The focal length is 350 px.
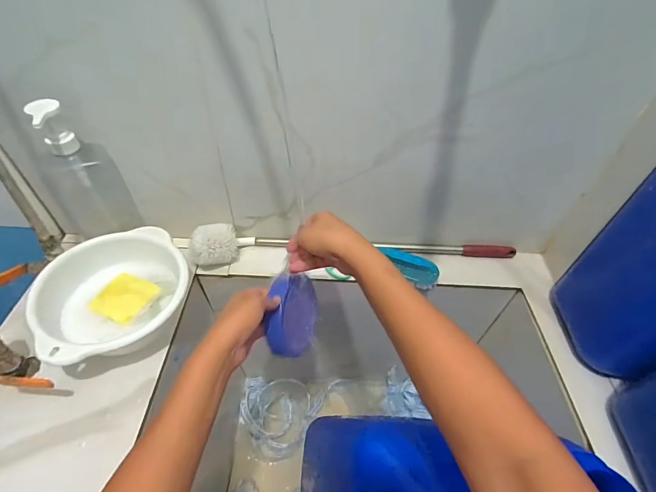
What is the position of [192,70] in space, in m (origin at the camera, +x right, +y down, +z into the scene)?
(-0.181, -0.233, 0.472)

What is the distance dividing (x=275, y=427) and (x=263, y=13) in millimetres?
814

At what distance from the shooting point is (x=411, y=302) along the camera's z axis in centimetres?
31.6

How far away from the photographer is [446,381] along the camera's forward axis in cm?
27.5

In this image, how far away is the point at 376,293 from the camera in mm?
339

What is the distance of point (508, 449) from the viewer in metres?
0.236

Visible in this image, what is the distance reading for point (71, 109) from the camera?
50.8 cm

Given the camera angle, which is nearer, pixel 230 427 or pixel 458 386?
pixel 458 386

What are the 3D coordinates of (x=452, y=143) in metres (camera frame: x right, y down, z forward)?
(0.183, -0.150, 0.522)

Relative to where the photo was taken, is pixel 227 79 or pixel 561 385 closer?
pixel 227 79

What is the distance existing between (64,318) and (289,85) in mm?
462

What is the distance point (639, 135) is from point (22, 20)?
0.822 metres

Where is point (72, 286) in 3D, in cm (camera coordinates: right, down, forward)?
(-37.9, 6.0, 52.5)

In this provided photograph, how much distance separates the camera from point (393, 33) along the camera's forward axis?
42.8 cm

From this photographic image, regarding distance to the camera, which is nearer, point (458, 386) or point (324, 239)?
point (458, 386)

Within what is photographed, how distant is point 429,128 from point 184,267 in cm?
41.6

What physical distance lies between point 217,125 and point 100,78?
17.0 cm

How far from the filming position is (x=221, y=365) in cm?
35.6

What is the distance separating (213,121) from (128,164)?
0.550ft

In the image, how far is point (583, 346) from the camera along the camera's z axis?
0.533m

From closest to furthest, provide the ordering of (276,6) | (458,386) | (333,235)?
(458,386), (333,235), (276,6)

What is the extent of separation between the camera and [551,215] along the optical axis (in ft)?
2.087

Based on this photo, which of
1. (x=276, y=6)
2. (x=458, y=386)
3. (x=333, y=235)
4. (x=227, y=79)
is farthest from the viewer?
(x=227, y=79)
